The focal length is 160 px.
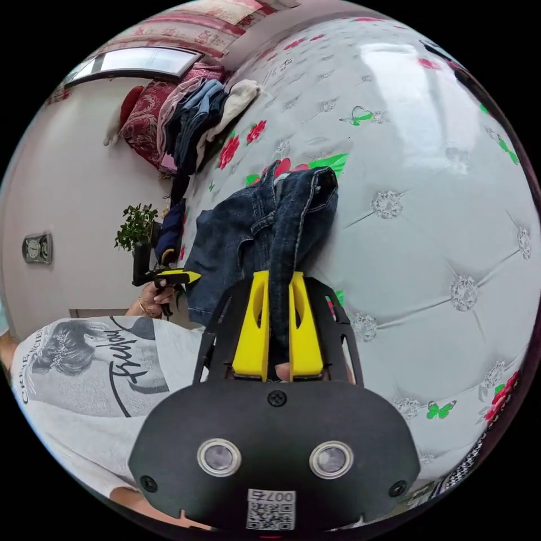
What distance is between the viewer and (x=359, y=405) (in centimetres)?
3.9

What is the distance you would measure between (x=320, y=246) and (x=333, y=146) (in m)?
0.18

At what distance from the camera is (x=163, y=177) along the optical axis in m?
1.20

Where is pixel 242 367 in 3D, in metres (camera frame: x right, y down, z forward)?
(-0.013, 0.039, 0.060)

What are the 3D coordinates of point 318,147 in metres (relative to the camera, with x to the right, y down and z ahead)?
(0.083, -0.225, 0.218)

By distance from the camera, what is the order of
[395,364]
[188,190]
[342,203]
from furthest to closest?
[188,190] → [342,203] → [395,364]

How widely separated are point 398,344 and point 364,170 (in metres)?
0.22

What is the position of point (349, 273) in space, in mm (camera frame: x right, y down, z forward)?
(99, -3, 187)

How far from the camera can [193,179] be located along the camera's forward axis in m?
0.82

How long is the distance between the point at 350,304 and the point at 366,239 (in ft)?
0.27

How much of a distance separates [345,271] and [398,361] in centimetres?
13.1

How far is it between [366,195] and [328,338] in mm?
190

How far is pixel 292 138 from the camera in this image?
26.1 centimetres

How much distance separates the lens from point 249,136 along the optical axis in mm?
387

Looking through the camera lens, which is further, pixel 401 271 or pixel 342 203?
pixel 342 203

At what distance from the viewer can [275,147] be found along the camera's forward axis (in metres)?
0.30

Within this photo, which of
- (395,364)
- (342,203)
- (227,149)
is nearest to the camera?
(395,364)

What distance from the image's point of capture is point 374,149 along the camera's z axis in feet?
0.50

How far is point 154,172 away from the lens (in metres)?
1.19

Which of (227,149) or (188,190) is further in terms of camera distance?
(188,190)

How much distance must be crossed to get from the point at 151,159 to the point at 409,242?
2.00 m

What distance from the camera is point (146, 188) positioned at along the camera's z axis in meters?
1.20

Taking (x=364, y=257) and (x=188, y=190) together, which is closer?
(x=364, y=257)
